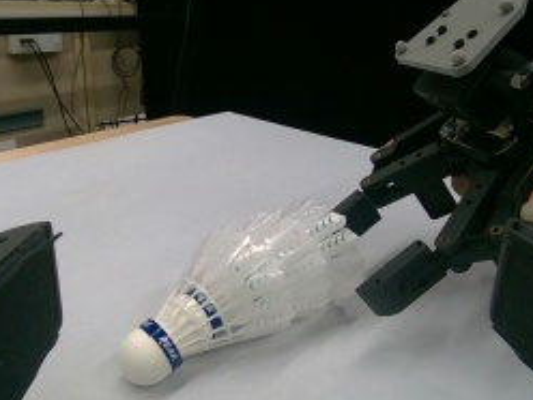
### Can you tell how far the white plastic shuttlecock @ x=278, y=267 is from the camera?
229 mm

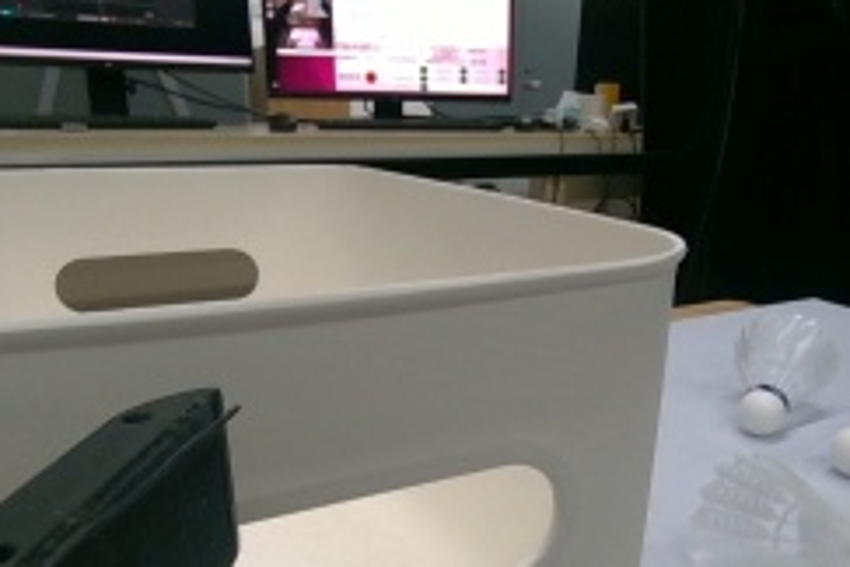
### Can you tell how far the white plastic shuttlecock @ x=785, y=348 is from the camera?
456 mm

